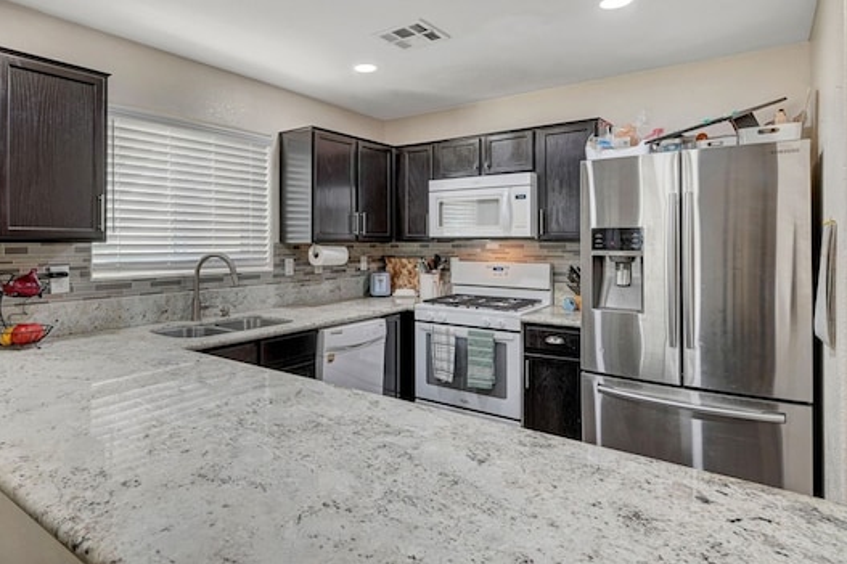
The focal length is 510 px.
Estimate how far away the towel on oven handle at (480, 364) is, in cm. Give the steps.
Edges: (481, 330), (480, 390)
True span ≈ 38.5 cm
Span in the image = sqrt((481 - 480)^2 + (390 - 330)^2) = 60 px
Depth = focal length * true span / span in the image = 510 * 38.5 / 60 = 327.2 cm
